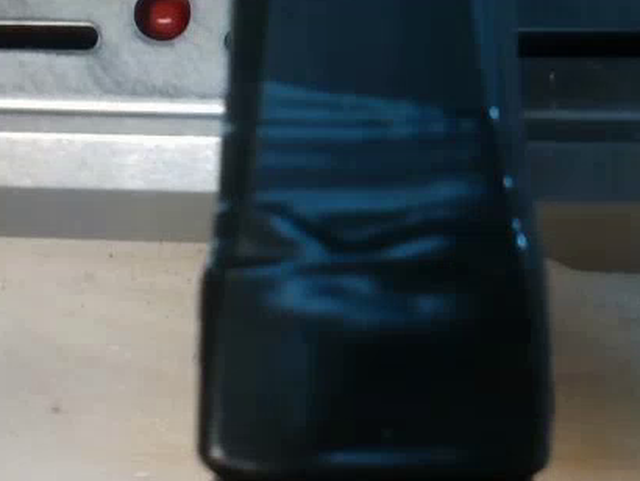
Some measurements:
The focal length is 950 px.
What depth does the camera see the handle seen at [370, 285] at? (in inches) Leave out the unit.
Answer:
3.4
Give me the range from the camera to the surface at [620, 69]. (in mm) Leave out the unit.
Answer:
173
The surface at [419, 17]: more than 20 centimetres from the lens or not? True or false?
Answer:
false
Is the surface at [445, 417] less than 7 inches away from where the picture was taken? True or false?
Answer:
true
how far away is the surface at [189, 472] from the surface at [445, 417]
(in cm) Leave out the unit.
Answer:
15.8
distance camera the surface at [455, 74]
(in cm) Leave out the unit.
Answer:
9.6
